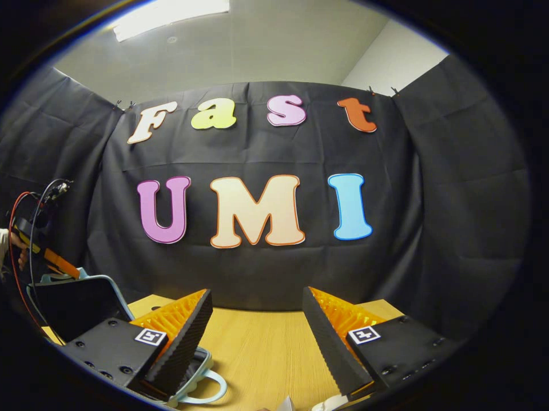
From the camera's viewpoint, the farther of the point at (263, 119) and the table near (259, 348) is the point at (263, 119).
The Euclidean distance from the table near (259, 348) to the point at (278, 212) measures 58 cm.
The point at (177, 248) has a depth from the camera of 67 cm.
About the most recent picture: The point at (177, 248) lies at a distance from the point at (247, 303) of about 40 cm.
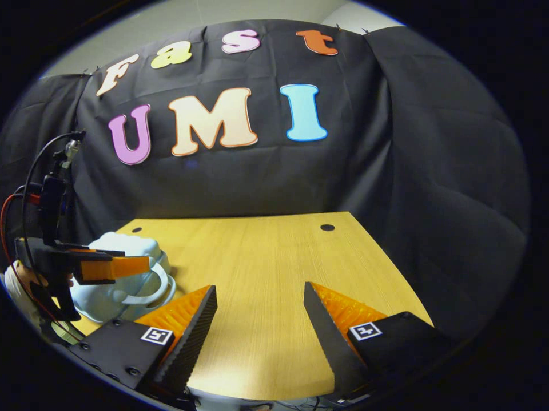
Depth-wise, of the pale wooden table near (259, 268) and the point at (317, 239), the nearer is the pale wooden table near (259, 268).
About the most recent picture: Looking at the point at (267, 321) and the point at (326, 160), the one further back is the point at (326, 160).
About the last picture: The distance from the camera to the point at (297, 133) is 72 cm.
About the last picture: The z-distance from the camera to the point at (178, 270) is 45 cm.
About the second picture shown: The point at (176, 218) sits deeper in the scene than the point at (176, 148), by 13 cm.
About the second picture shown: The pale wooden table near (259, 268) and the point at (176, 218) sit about 57 cm from each other.
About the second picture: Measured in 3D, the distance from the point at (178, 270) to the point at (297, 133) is 74 cm.
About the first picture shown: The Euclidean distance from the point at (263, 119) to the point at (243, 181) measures 38 cm.
